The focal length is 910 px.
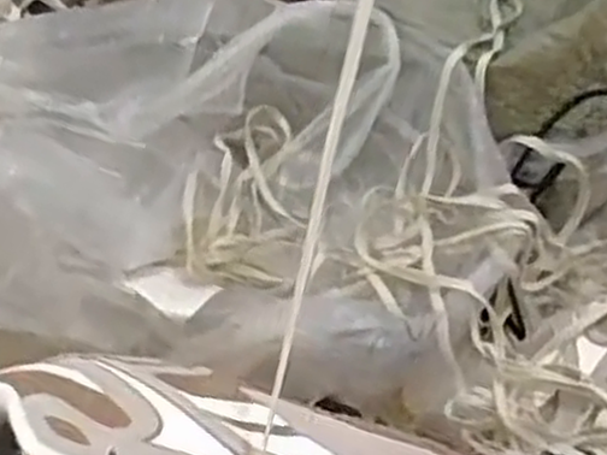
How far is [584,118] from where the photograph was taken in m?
0.760

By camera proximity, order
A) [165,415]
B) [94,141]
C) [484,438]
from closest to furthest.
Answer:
[165,415] → [484,438] → [94,141]

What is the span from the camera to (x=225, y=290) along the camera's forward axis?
2.273 ft

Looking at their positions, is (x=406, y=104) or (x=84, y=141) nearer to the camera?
(x=84, y=141)

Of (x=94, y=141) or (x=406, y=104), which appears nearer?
(x=94, y=141)

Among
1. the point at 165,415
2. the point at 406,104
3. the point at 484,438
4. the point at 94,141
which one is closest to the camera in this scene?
the point at 165,415

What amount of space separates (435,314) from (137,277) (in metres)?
0.223

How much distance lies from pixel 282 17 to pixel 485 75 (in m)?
0.173

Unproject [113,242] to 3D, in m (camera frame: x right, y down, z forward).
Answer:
(-0.136, 0.011, 0.649)

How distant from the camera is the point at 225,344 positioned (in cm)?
67.7

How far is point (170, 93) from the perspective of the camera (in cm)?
72.7

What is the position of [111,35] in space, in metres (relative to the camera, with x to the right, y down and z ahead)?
(-0.155, -0.155, 0.722)

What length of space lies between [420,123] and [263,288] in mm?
202

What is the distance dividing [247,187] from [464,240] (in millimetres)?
186

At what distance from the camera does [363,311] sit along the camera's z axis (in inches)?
27.20

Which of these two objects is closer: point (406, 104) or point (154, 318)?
point (154, 318)

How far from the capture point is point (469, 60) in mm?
749

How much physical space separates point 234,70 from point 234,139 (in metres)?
0.079

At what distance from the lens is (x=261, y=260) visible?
722 millimetres

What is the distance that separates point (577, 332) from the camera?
672 millimetres

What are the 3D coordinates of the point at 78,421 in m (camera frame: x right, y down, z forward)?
(-0.078, 0.067, 0.314)

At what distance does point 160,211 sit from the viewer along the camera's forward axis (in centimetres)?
68.9

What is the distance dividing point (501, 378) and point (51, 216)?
0.338 m
